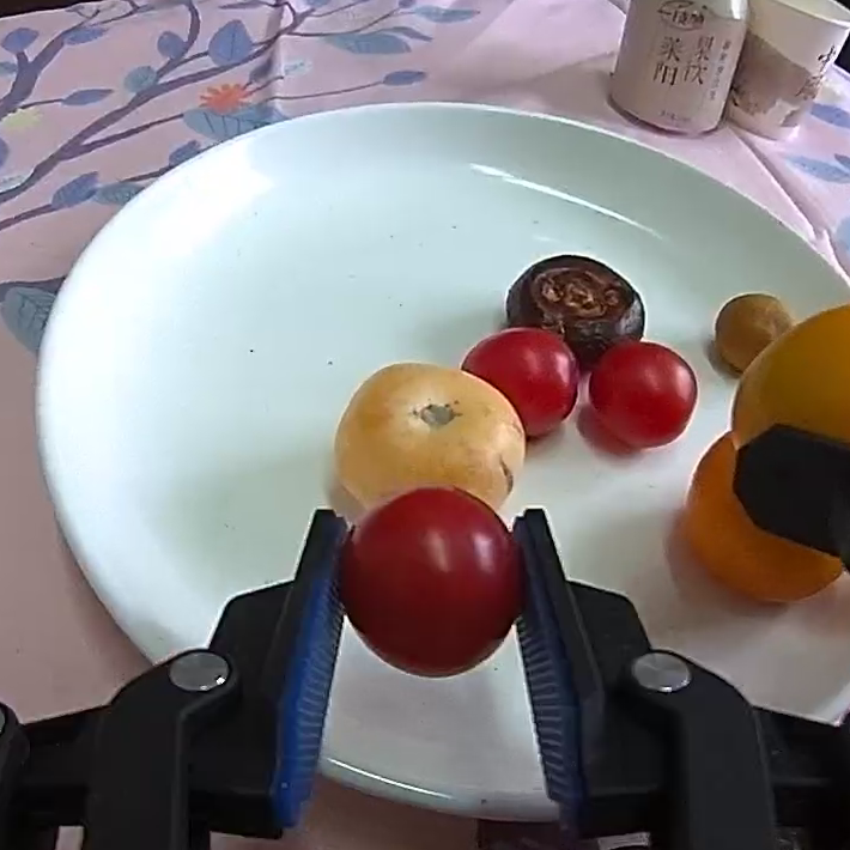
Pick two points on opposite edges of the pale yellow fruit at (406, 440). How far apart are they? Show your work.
True size ≈ 4.4 cm
Endpoints: (332, 447), (524, 429)
Size in pixels = sqrt((524 - 332)^2 + (447 - 429)^2) = 193 px
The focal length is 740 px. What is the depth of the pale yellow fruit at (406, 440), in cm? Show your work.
Depth = focal length * true size / size in pixels = 740 * 4.4 / 193 = 16.9 cm
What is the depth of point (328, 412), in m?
0.203
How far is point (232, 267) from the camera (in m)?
0.233
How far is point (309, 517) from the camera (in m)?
0.179
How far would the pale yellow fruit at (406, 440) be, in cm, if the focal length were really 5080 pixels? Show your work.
Depth = focal length * true size / size in pixels = 5080 * 4.4 / 193 = 115.8 cm
